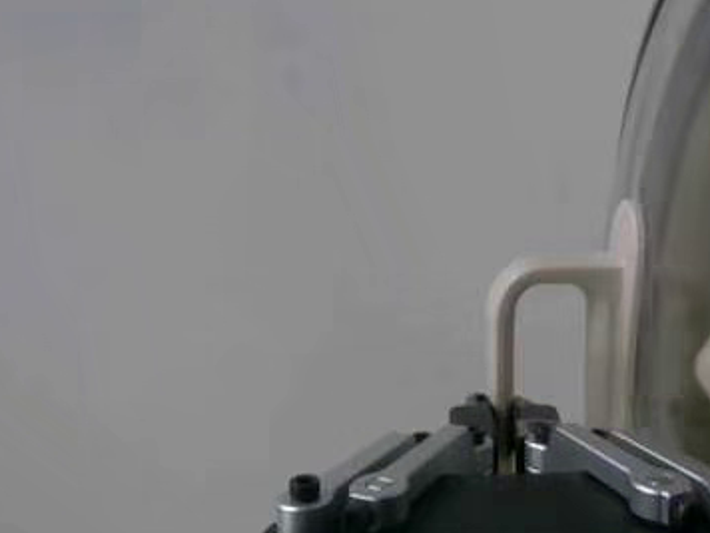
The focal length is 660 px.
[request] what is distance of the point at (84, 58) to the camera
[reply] 56.1 centimetres
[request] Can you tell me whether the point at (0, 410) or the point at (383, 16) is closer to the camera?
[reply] the point at (383, 16)
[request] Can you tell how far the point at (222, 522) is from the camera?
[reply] 58.2 centimetres
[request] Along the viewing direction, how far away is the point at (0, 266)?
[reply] 59.7 centimetres
